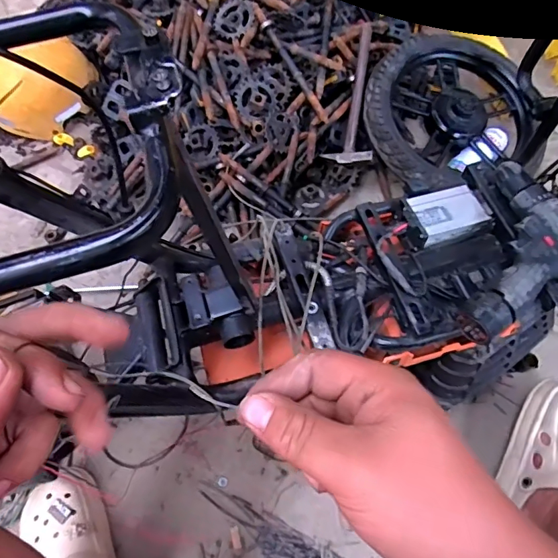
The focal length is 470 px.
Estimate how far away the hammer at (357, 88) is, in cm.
97.7
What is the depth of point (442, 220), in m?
0.634
